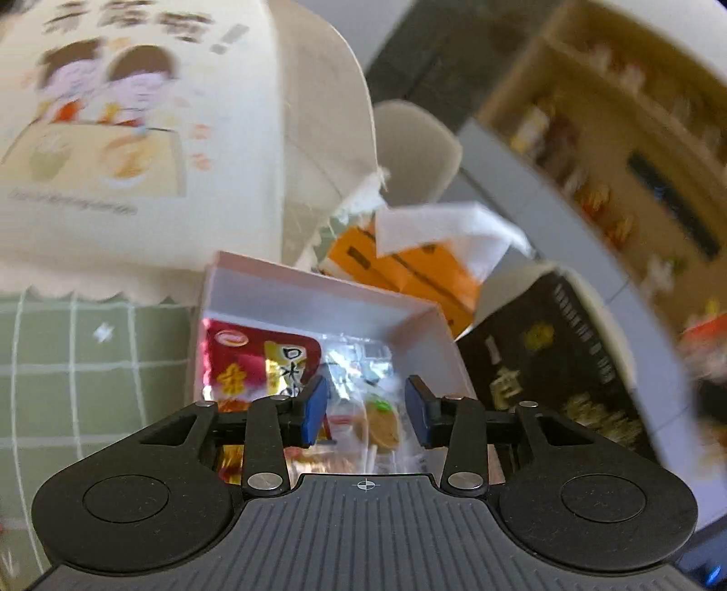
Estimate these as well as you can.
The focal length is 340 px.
If I'm looking through this camera, how far away is point 118,98 (inches)?
Answer:
About 6.3 inches.
Give me the depth of point 264,145. In inches, please.
Answer:
8.9 inches or so.
Work out how far point 313,546 is from the camera's viewpoint. In inches, please.
Answer:
It's 1.7 inches away.
Point 157,158: less than 5 inches from camera? (yes/no)
Answer:
no
